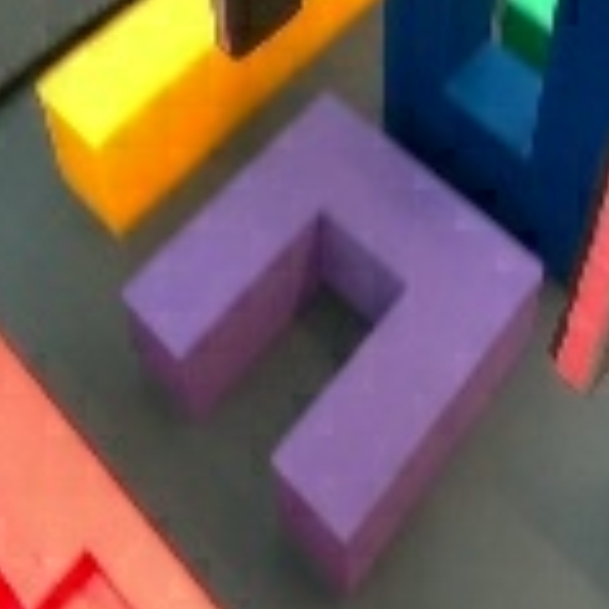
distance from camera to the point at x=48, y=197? 32.9 cm
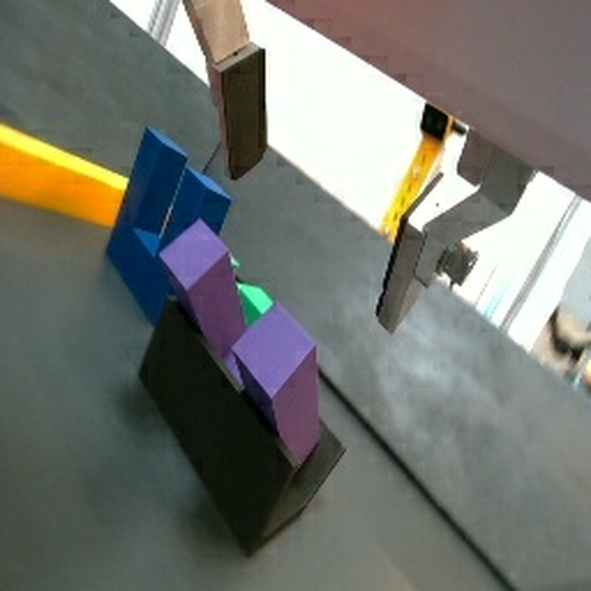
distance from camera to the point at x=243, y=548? 19.2 cm
